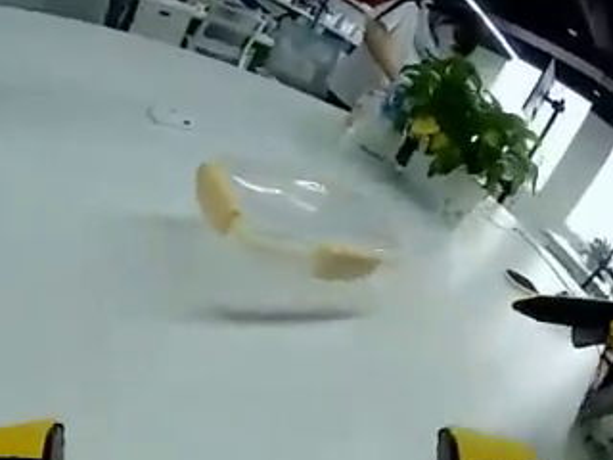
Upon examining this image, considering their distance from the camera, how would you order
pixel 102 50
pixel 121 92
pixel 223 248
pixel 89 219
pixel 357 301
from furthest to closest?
pixel 102 50
pixel 121 92
pixel 357 301
pixel 223 248
pixel 89 219

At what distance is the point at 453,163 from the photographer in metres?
0.800

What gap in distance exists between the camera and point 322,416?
24.6 cm

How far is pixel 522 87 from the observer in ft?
16.177

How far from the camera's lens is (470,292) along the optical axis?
0.594m

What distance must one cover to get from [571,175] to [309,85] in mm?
3921

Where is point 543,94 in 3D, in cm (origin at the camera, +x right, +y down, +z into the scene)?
(133.8, -74.6, 189.8)

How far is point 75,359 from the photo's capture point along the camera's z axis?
0.183 meters

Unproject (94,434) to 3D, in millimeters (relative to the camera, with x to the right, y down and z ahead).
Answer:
(-98, 98, 157)

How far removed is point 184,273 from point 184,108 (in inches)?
15.34

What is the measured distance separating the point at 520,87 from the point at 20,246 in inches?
240.17

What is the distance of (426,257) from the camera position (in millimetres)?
599

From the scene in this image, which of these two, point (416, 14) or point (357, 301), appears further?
point (416, 14)

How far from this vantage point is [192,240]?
1.077 feet

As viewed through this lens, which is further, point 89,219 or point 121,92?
point 121,92

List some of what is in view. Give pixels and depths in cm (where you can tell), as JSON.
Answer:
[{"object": "clear plastic food container", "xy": [290, 229]}, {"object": "potted green plant", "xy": [470, 129], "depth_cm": 78.2}]

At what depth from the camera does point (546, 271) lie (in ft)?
3.844

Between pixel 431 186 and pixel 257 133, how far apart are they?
1.369 feet
